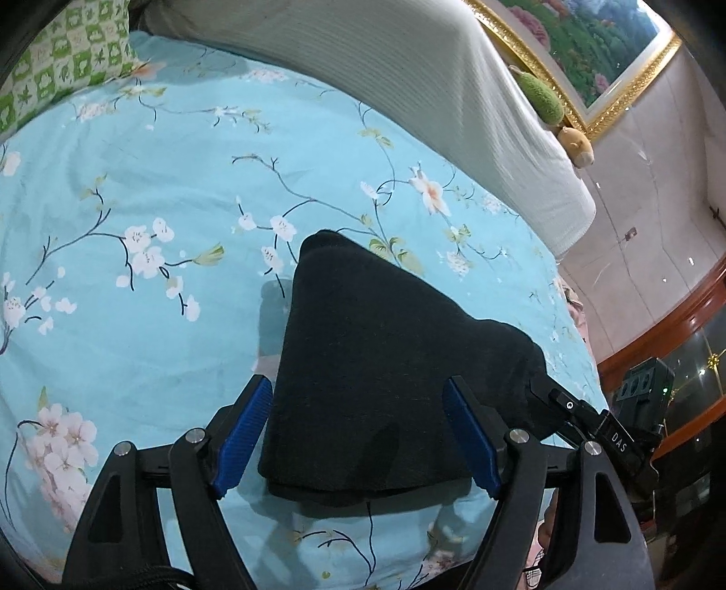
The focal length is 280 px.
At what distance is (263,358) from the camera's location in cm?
17.9

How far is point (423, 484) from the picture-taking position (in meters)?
0.13

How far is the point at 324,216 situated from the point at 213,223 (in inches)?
4.73

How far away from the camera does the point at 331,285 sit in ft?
0.52

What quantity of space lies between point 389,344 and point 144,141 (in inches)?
12.43

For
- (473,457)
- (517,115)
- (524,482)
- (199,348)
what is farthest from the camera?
(517,115)

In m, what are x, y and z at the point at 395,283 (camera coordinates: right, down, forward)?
(0.024, -0.014, 0.176)

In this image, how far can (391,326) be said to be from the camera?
161 mm

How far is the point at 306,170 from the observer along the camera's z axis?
0.31 metres

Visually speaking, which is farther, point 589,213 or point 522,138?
point 589,213

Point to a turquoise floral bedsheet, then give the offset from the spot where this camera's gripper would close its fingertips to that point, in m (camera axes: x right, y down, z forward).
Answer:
(150, 172), offset (-0.195, -0.160, 0.059)

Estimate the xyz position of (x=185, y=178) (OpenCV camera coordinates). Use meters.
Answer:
(-0.163, -0.121, 0.211)

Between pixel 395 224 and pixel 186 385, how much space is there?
1.021 feet

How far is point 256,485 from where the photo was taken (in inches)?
5.09

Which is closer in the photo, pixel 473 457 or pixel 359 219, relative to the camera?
pixel 473 457

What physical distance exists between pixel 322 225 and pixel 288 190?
0.06 metres

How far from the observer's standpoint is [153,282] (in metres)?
0.16

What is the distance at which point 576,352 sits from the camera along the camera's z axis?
537 mm
